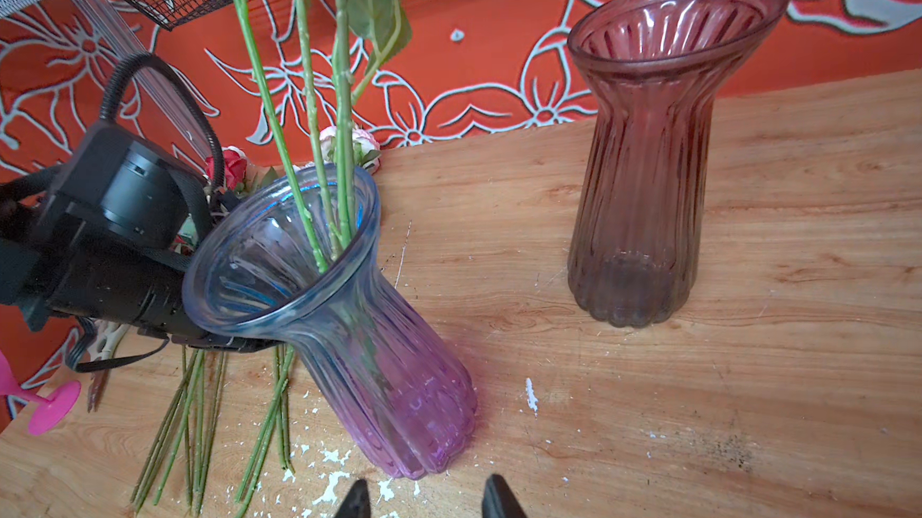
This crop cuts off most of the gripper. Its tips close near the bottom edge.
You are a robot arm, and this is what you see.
vertical aim offset for the vase seen at (x=639, y=228), gripper frame (m; use signs: + is up) = +0.015
the vase seen at (x=639, y=228) horizontal offset from tool tip (m; positive means right) = +0.146
